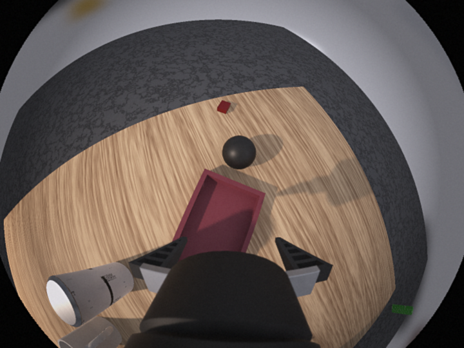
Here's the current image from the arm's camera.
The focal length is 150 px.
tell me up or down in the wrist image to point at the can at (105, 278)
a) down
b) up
a
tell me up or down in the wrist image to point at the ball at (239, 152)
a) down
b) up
b
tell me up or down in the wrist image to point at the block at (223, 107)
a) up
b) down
a
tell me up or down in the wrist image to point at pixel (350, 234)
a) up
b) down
b
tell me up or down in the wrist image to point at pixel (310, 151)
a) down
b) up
b
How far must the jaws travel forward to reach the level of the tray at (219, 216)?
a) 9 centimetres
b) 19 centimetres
a
